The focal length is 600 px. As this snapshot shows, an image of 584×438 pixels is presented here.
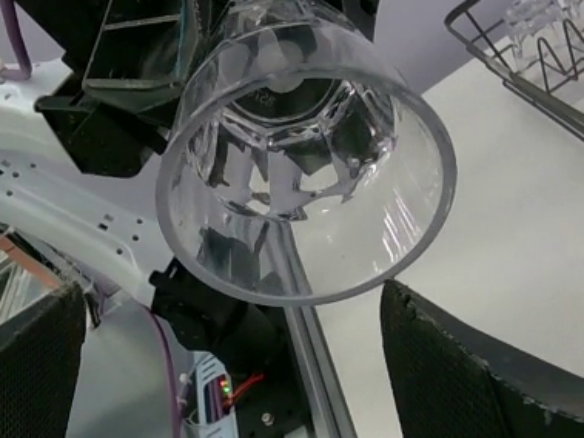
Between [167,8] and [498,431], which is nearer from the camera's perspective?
[498,431]

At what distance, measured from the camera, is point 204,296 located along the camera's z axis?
514 mm

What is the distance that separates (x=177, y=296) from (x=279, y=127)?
36.5cm

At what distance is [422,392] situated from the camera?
118 millimetres

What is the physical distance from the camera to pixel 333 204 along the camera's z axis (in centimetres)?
15.6

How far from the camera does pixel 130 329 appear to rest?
0.797 m

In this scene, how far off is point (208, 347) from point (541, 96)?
34.9 centimetres

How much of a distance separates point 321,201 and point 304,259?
0.017 m

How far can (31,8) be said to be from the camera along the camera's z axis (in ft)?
0.975

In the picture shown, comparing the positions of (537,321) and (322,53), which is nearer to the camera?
(322,53)

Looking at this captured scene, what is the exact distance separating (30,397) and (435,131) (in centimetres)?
9.3

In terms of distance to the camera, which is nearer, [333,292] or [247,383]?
[333,292]

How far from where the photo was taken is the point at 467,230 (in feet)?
1.847

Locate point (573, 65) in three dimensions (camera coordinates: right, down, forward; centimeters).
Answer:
(26.9, -14.7, 59.8)

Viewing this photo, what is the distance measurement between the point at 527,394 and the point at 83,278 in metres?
0.855

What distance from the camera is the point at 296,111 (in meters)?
0.161

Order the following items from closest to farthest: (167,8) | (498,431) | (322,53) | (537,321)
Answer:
(498,431)
(322,53)
(167,8)
(537,321)

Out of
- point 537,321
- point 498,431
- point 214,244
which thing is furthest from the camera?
point 537,321

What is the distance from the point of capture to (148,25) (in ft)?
0.649

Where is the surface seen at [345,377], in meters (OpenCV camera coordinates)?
(0.046, 0.137, 0.529)

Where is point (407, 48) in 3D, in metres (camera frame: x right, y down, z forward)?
(0.150, -0.224, 0.803)

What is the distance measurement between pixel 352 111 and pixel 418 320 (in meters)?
0.060

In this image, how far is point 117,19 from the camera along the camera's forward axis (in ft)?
0.672
